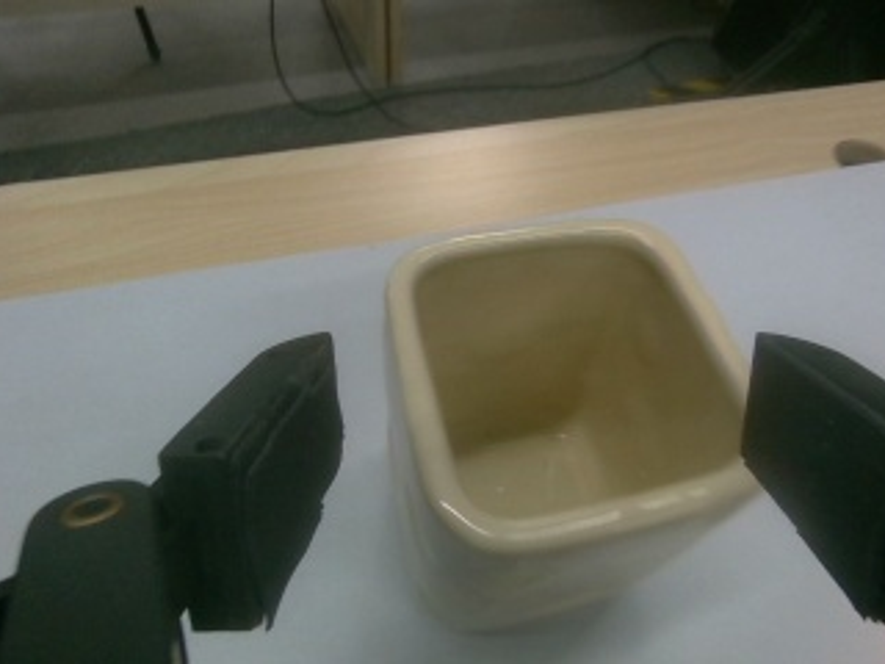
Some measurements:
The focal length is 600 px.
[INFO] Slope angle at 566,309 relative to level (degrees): 85°
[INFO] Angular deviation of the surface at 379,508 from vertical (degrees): 90°
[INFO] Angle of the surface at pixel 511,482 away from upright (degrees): 89°
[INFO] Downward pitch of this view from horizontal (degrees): 56°
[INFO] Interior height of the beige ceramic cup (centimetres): 10.9 cm
